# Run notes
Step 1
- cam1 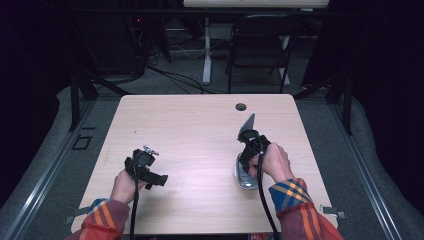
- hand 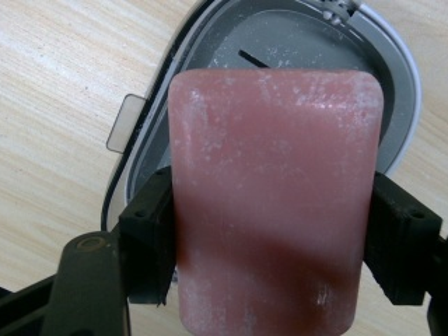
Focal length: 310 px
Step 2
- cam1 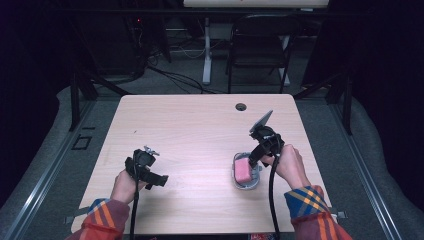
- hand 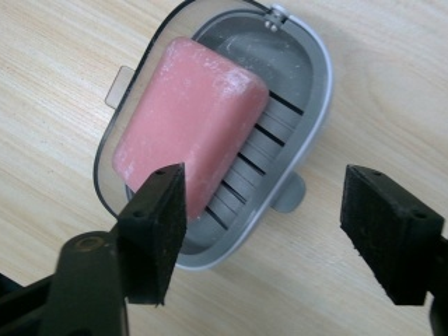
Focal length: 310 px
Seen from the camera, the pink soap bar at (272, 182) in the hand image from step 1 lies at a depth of 72 mm.
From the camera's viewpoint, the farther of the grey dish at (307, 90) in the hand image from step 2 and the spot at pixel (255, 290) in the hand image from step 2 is the spot at pixel (255, 290) in the hand image from step 2.
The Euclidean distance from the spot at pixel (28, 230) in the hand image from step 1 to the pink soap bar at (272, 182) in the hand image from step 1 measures 195 mm.
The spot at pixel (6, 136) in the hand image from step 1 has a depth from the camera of 180 mm.
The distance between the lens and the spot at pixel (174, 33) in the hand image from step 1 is 148 mm.
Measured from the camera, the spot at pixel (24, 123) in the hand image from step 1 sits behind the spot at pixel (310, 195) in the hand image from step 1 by 103 mm.
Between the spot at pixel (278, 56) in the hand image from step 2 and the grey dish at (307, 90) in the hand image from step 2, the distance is 24 mm.
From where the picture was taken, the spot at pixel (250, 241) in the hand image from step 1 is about 77 mm away.
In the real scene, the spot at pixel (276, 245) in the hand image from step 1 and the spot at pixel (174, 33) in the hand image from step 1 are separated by 117 mm, point to point.
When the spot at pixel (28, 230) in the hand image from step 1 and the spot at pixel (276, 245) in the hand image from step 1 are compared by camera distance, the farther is the spot at pixel (28, 230) in the hand image from step 1.
